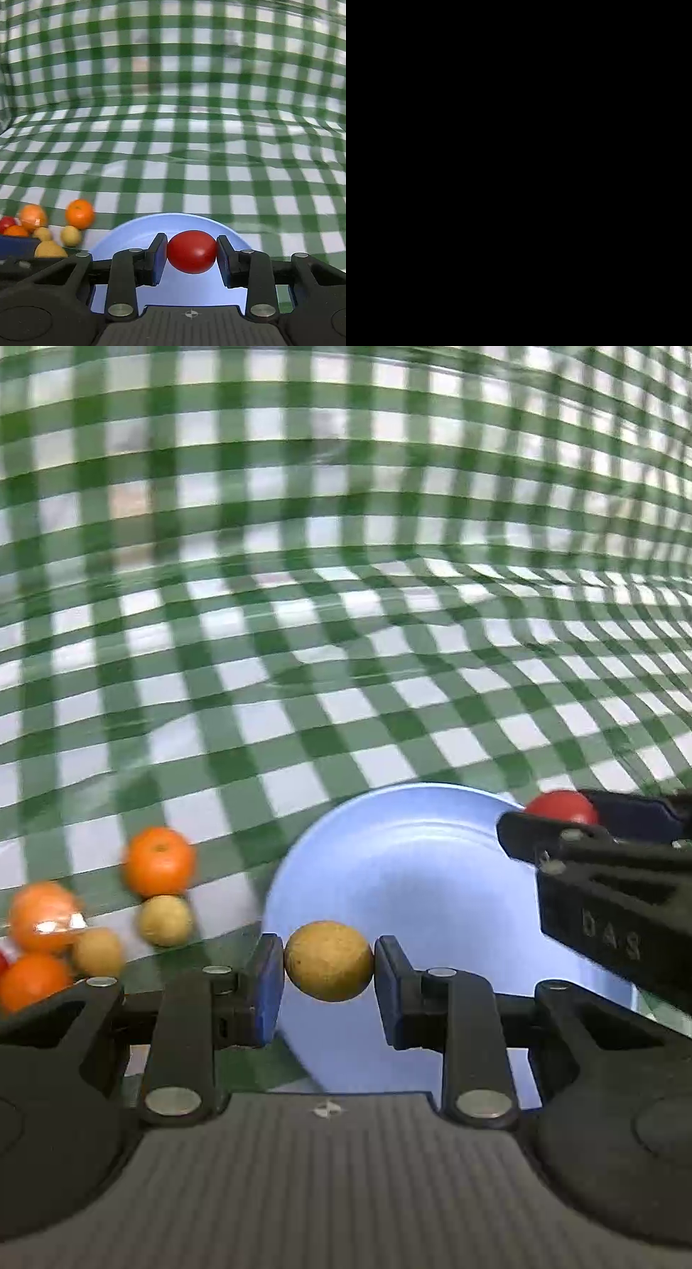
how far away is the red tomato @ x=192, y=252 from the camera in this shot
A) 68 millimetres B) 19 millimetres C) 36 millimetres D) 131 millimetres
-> D)
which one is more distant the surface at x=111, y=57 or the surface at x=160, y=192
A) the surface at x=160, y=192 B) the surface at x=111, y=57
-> B)
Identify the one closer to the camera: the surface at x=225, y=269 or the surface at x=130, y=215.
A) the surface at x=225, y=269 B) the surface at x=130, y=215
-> A)
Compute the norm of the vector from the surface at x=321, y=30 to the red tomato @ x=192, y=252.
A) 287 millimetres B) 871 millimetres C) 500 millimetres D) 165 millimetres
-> C)
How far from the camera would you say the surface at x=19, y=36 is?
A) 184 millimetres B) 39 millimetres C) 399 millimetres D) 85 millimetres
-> C)
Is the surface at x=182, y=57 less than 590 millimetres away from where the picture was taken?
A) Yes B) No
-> A)
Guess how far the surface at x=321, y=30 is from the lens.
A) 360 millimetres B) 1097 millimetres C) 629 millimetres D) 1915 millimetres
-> A)
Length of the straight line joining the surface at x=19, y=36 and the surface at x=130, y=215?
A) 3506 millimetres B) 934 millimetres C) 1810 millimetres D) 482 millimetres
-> D)
